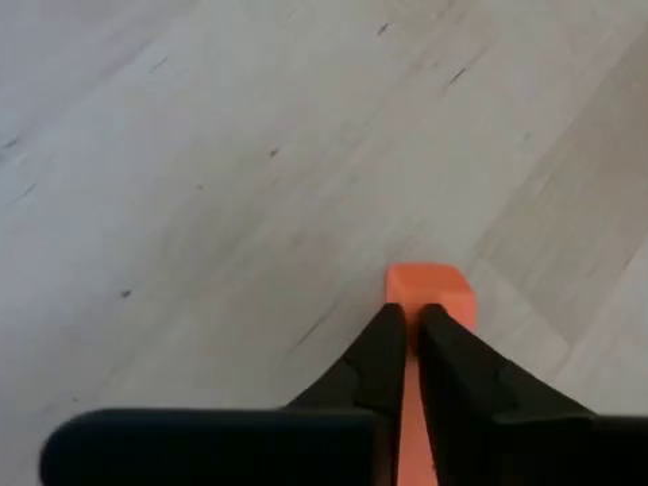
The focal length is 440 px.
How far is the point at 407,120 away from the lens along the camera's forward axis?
9.7cm

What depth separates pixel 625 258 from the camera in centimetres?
10.6

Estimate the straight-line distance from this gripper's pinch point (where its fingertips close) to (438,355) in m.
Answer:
0.031

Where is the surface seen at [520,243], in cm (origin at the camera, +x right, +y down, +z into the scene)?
(4.7, 0.0, 10.1)

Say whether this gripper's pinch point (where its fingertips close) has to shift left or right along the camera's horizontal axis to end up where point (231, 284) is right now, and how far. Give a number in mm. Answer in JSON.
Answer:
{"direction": "left", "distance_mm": 39}

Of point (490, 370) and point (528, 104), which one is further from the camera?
point (528, 104)

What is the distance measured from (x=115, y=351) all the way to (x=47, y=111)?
1.84 inches

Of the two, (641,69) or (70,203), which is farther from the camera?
(641,69)

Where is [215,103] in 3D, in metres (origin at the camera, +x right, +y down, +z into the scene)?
(-0.022, -0.028, 0.091)

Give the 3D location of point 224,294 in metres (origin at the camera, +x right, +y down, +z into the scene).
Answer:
(-0.020, 0.011, 0.090)

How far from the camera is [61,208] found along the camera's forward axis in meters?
0.086

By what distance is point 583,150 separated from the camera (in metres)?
0.104

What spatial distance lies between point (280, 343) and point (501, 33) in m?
0.089

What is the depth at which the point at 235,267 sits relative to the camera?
91mm

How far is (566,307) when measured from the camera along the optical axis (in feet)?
0.332

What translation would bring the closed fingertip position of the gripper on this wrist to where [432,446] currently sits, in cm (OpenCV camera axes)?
(0.1, 2.0, -2.4)

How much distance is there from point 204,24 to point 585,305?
0.353 feet

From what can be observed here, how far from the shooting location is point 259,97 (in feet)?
0.303

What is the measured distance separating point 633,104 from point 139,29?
0.119 meters

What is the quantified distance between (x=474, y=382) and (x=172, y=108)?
75mm

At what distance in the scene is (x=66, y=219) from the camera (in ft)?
0.282

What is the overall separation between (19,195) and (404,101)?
0.256ft

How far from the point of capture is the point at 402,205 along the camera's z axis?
97 millimetres

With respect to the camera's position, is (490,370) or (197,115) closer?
(490,370)

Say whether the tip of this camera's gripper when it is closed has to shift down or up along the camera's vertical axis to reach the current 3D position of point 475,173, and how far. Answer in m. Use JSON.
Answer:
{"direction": "up", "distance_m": 0.037}
